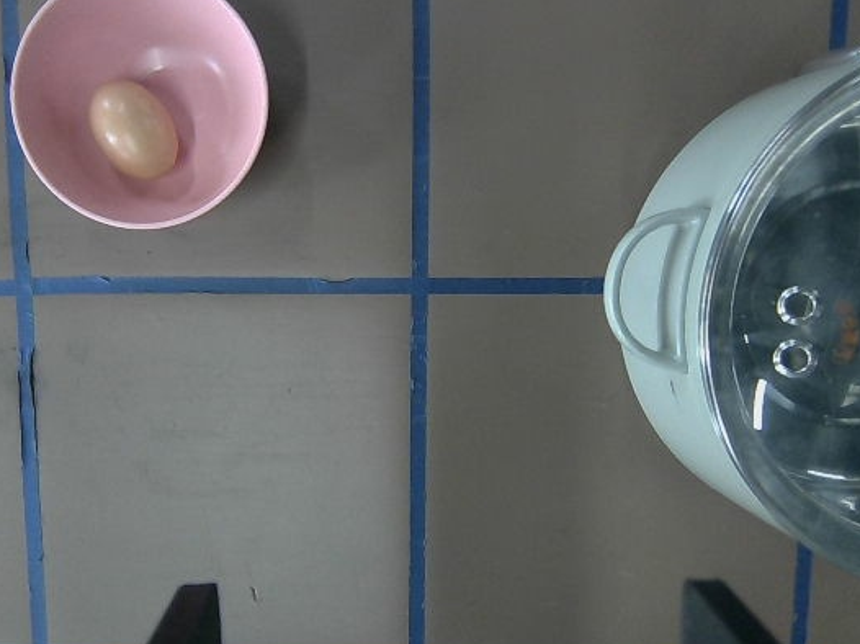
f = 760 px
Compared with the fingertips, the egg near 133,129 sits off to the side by 15 centimeters left.
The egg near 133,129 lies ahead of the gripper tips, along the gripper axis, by 27 centimeters.
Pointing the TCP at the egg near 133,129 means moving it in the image up.
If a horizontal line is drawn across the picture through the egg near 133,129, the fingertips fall below it.
